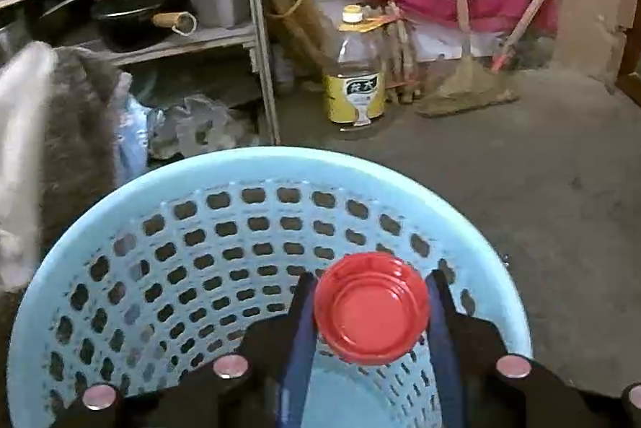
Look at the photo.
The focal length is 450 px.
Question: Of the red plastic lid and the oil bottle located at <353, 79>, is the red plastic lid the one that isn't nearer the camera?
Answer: no

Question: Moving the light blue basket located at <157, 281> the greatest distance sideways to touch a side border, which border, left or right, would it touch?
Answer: right

